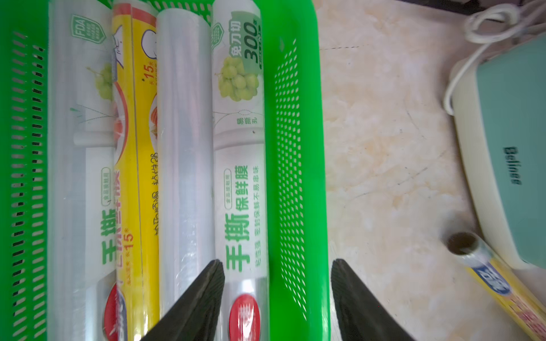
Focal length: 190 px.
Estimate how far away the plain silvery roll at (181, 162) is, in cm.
15.8
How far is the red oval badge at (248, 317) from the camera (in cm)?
15.3
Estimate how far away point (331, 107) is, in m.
0.26
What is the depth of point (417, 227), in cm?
27.4
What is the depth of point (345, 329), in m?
0.07
